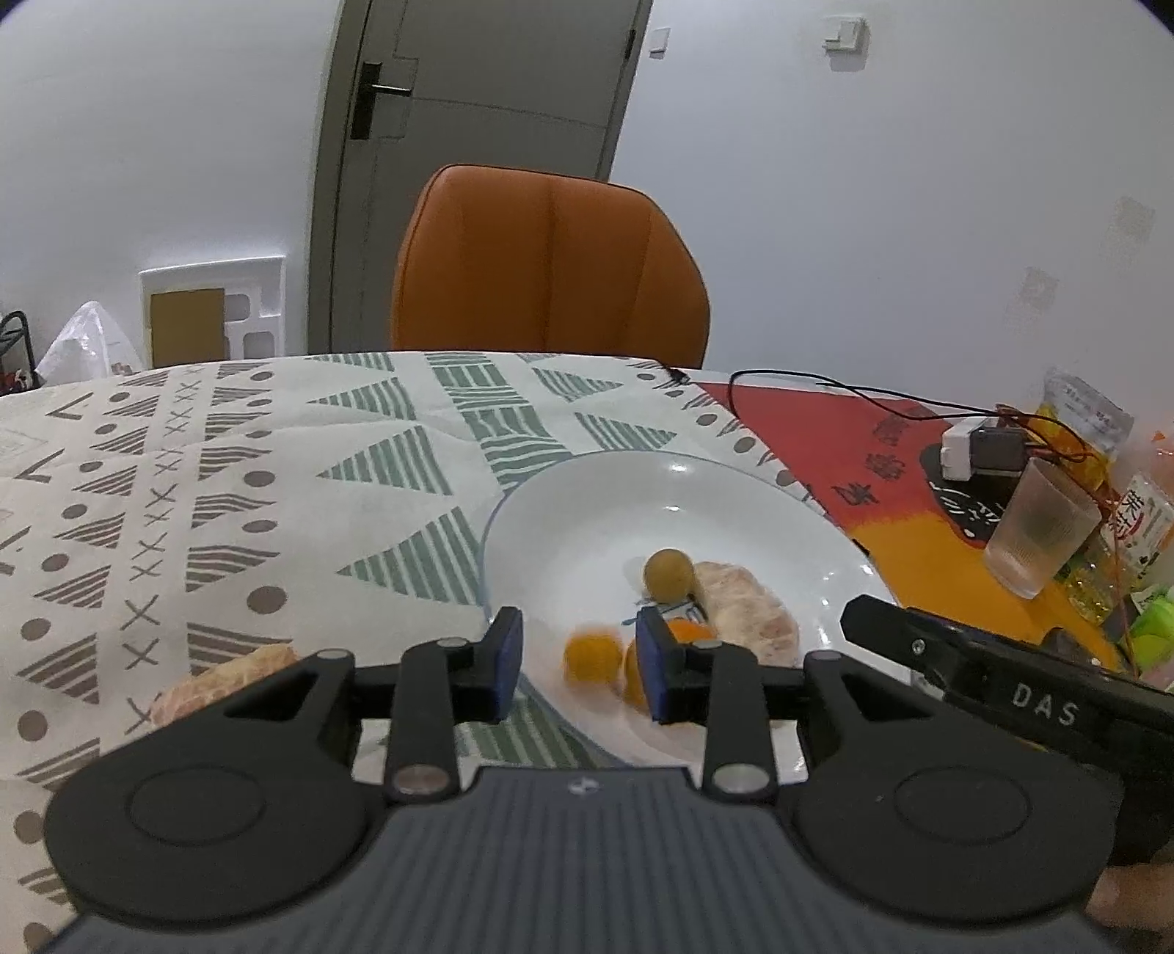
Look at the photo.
Operator: From this photo, how wide is the yellow lemon-like fruit at (670, 581)?
Robot: In reality, the yellow lemon-like fruit at (670, 581) is 2.3 centimetres wide.
Operator: Give me the range from the camera to the yellow lemon-like fruit at (670, 581).
Robot: The scene depth at the yellow lemon-like fruit at (670, 581) is 24.9 centimetres.
Operator: What's nearer the camera in this picture, the white plate or the plastic cup?
Robot: Comparing the white plate with the plastic cup, the nearer to the camera is the white plate.
